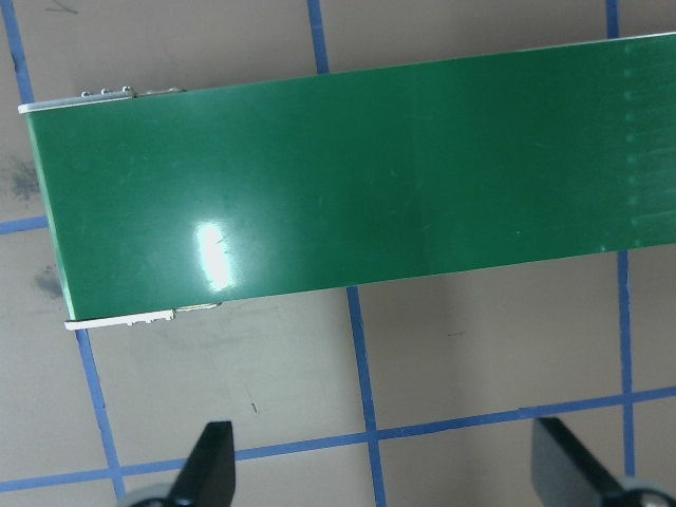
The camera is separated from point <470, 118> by 34.6 cm.
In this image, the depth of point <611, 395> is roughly 45.5 cm.
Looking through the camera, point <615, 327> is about 44.4 cm away.
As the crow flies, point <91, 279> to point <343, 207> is 19.0 cm.
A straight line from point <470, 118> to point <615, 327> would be 24.8 cm long.
